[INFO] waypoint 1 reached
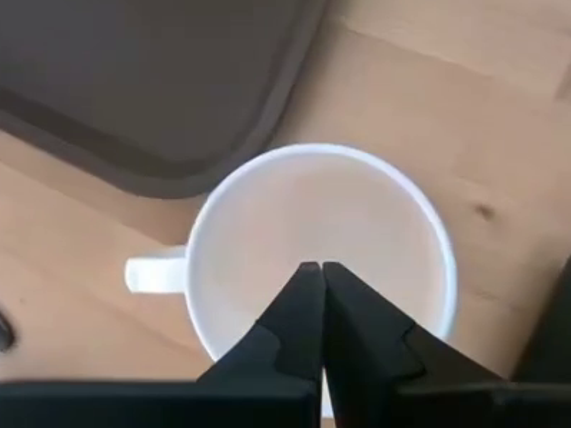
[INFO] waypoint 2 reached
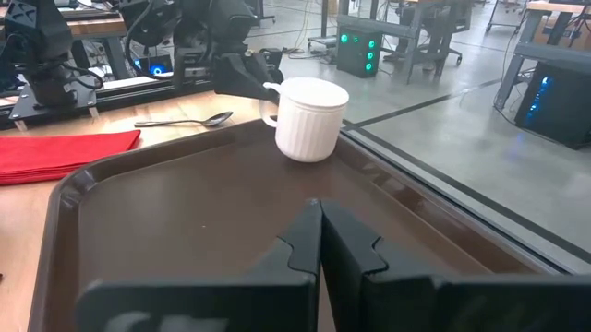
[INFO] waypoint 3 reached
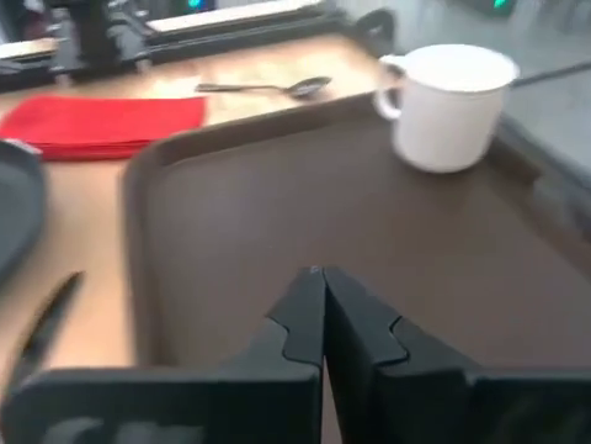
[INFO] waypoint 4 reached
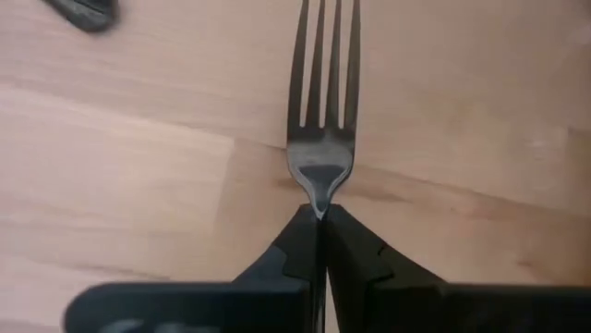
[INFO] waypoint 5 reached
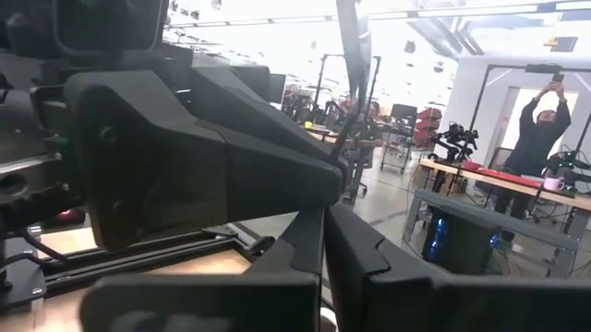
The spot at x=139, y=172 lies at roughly 4.0in from the camera.
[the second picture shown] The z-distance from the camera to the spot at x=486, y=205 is 64.7in.
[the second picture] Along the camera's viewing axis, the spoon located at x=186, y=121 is 20.7in out.
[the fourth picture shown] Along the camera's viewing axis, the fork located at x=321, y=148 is 4.8in out.
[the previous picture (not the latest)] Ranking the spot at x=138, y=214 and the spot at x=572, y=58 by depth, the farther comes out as the spot at x=572, y=58.
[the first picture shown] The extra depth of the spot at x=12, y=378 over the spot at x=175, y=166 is 1.6in.
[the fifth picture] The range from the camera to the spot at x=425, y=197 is 111.7in.
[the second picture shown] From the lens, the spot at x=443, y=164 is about 78.5in away.
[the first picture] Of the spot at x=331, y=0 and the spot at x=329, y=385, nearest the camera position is the spot at x=329, y=385.
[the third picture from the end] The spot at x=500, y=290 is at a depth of 11.2in.
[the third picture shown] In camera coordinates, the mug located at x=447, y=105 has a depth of 12.8in.
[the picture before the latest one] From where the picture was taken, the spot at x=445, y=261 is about 6.0in away.
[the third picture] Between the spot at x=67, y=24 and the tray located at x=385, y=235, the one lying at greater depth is the spot at x=67, y=24.
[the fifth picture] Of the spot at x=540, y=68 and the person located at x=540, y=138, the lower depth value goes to the person located at x=540, y=138.
